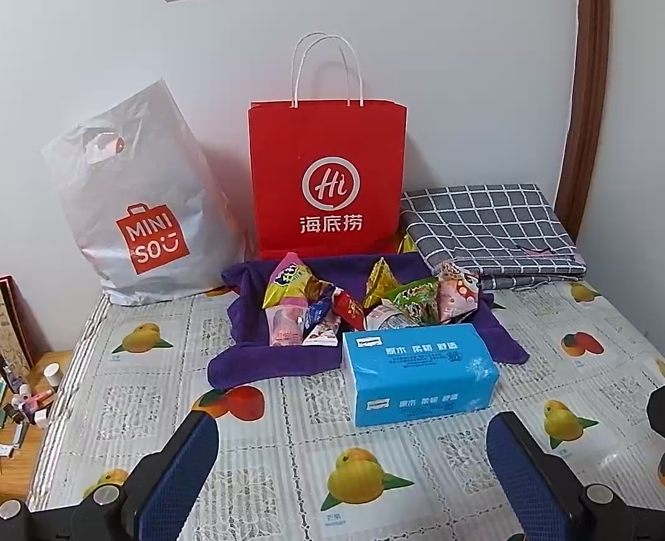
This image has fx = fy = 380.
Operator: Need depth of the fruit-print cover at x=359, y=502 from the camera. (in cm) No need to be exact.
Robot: 29 cm
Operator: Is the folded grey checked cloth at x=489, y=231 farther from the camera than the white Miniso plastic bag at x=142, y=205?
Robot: yep
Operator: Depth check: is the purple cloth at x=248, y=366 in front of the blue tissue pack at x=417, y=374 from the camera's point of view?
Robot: nope
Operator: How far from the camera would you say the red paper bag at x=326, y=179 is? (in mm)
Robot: 549 mm
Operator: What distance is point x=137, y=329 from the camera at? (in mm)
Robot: 495 mm
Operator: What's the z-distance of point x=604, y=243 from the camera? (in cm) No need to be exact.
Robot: 70 cm
